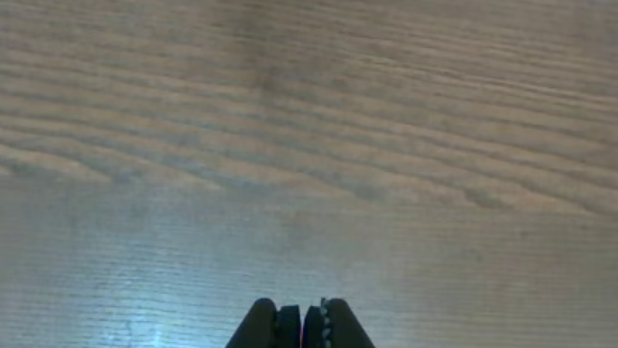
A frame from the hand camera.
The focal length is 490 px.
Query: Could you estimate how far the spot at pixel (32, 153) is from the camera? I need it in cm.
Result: The camera is 30.1 centimetres from the spot at pixel (32, 153).
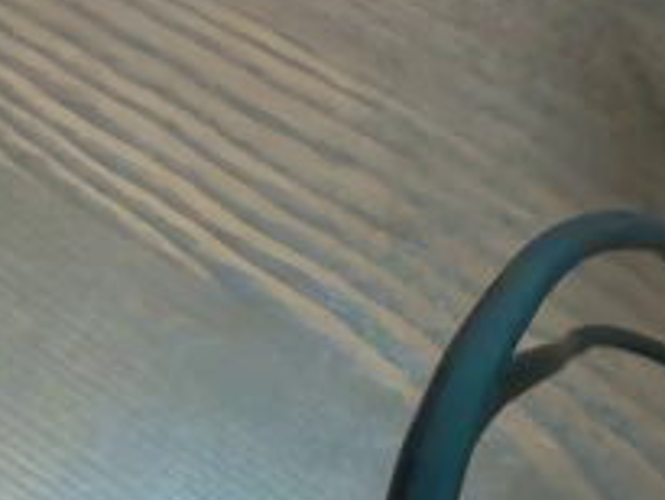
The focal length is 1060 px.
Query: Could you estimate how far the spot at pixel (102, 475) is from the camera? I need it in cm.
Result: The camera is 32.8 centimetres from the spot at pixel (102, 475).
